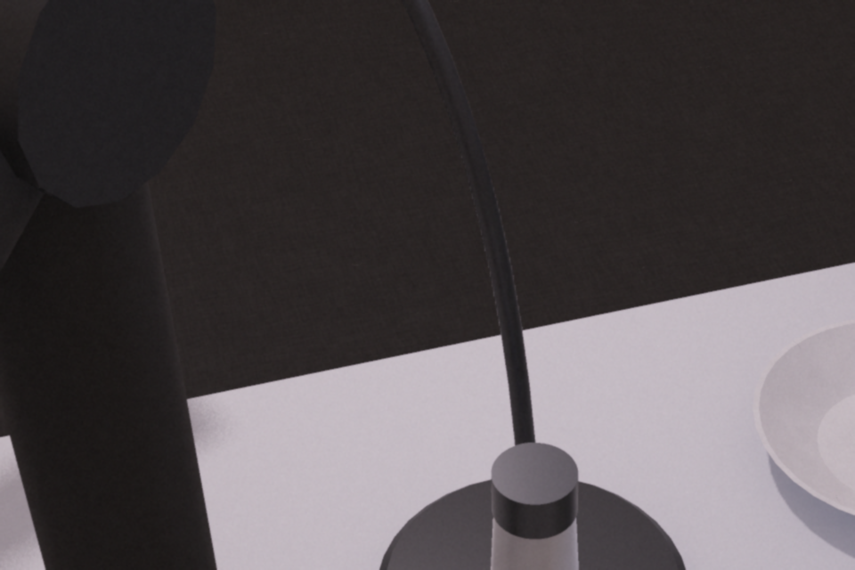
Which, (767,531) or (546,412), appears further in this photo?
(546,412)

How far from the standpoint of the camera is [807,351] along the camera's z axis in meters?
0.996

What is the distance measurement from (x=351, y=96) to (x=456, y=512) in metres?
1.576

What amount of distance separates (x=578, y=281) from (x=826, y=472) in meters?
1.189

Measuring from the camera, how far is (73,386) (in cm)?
48.1

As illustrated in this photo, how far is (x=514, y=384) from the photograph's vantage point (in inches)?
31.73

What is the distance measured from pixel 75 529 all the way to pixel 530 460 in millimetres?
183

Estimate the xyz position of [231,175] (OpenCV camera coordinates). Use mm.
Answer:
(-245, -136, 2318)

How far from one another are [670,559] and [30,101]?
21.79 inches

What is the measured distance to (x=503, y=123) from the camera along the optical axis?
2.386m

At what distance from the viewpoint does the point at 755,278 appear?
212.4 centimetres

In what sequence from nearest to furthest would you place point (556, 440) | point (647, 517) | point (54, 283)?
point (54, 283) → point (647, 517) → point (556, 440)

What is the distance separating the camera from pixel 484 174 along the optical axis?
0.756 meters

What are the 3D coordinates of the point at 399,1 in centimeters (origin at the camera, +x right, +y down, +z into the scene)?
(-4.0, -40.1, 263.3)

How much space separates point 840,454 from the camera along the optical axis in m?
0.959

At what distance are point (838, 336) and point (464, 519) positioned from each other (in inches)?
9.42

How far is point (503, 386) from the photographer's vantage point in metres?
1.015

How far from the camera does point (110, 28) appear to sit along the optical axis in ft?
1.361

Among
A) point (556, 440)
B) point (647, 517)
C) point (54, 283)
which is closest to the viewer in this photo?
point (54, 283)

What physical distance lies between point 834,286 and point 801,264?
1088 mm

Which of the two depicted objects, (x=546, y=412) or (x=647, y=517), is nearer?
(x=647, y=517)

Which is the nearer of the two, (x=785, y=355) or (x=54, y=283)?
(x=54, y=283)

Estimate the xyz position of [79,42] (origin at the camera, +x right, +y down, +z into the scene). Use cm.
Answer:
(-7.6, -5.3, 40.8)
